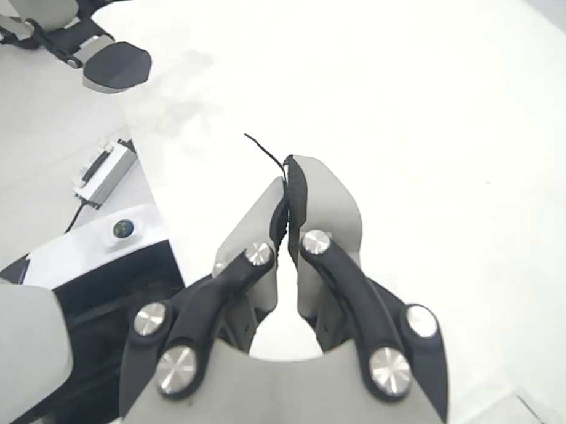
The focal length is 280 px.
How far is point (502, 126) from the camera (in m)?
0.33
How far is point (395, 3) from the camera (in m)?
0.40
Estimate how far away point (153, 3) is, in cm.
45.5
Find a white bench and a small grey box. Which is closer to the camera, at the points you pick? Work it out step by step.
White bench: pixel (417, 85), depth ≈ 36.0 cm
Small grey box: pixel (99, 173), depth ≈ 87.3 cm
Depths: 36.0 < 87.3
Closer to the camera: white bench
